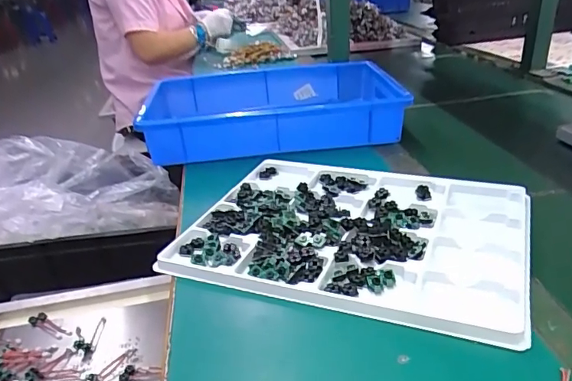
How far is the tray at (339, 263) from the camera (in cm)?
53.7
